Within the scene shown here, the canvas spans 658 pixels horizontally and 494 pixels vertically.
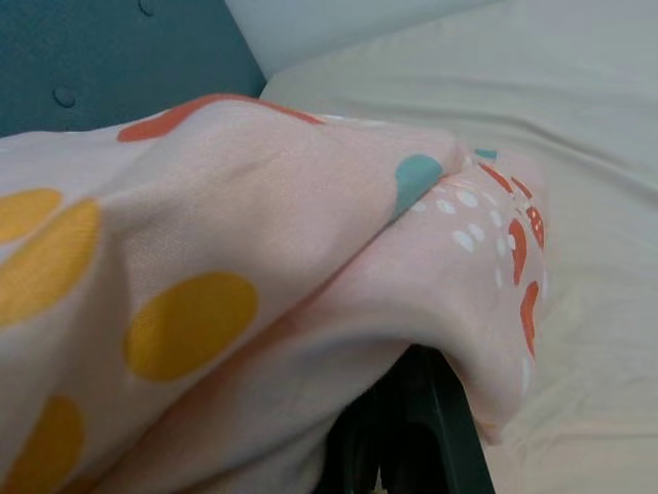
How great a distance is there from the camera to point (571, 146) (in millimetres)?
482

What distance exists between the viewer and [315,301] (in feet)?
0.203

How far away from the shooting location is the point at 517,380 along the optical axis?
79 millimetres

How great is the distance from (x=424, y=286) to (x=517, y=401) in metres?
0.036

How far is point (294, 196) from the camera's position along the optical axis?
61 mm

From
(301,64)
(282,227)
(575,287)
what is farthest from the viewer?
(301,64)

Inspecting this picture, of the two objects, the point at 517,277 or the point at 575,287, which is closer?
the point at 517,277

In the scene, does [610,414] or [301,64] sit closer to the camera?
[610,414]

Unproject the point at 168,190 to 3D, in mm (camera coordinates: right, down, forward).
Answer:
(-21, -7, 55)

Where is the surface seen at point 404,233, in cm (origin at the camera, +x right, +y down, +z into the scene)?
(1.3, -0.1, 7.1)

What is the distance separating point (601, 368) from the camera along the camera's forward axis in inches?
13.64

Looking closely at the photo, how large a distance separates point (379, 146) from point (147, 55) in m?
0.578

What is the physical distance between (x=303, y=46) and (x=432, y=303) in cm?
87.6

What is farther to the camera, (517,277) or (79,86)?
(79,86)

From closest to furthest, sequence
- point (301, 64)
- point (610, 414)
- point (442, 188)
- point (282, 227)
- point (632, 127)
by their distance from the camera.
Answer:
point (282, 227), point (442, 188), point (610, 414), point (632, 127), point (301, 64)

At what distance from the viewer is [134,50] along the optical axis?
1.737 ft

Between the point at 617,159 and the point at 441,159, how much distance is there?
472 millimetres

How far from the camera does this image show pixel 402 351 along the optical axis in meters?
0.065

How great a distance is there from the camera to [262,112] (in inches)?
2.55

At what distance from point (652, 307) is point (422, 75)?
471mm

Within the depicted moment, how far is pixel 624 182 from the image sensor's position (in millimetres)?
433

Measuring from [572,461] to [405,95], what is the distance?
1.740ft

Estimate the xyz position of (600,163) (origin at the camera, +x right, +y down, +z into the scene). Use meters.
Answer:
(0.303, -0.085, 0.456)
